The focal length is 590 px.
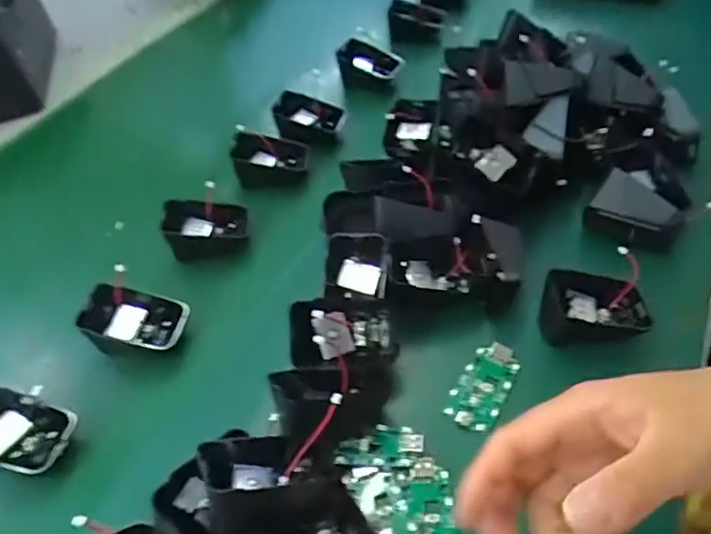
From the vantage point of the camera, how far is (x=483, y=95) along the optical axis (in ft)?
1.835

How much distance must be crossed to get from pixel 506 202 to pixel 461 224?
0.053m

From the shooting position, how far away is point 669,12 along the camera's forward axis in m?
0.661

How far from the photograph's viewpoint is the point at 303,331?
0.374 meters

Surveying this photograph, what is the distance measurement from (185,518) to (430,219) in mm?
252

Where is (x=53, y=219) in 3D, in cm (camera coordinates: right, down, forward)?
(-47.1, -7.3, 92.2)

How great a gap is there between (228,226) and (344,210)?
110 millimetres

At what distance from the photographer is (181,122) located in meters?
0.981

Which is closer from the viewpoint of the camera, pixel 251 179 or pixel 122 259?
pixel 251 179

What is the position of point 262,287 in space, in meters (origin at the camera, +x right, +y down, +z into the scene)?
(-0.082, 0.018, 0.524)

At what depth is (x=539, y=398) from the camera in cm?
42.9

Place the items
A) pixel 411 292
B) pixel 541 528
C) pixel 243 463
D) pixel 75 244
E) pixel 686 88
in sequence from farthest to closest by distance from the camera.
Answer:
pixel 75 244
pixel 686 88
pixel 411 292
pixel 243 463
pixel 541 528

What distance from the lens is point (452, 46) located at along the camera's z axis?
596 millimetres

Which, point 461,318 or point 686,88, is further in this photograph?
point 686,88

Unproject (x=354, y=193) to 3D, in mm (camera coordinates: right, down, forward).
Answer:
(-1, -58, 468)

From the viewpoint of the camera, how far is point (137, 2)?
908mm

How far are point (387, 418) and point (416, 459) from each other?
0.052m

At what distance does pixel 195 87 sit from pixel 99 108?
0.492 feet

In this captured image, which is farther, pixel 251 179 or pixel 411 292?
pixel 251 179

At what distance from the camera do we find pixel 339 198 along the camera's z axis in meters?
0.464

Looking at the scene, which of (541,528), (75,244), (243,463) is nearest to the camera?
(541,528)

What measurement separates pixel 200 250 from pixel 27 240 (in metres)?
0.528

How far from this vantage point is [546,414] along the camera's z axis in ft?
0.847
